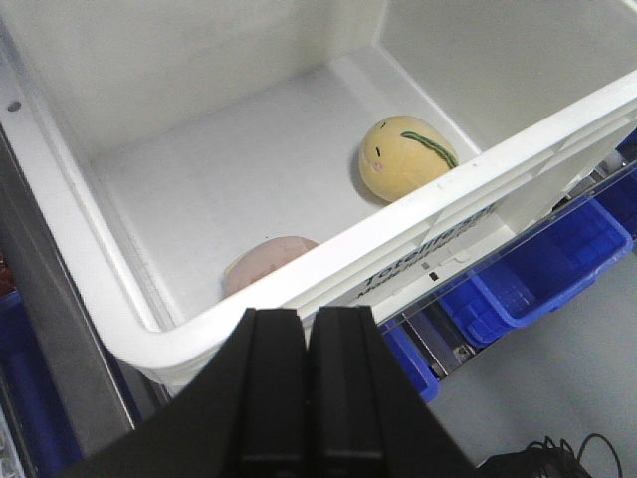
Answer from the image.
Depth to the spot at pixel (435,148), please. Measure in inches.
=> 15.9 inches.
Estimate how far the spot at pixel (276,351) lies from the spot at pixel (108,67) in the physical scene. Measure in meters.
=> 0.344 meters.
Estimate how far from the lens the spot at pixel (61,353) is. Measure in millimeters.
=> 328 millimeters.
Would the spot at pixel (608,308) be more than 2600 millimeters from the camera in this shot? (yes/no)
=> No.
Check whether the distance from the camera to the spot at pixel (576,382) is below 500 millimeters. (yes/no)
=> No.
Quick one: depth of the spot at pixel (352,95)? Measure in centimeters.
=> 51.0 centimeters.
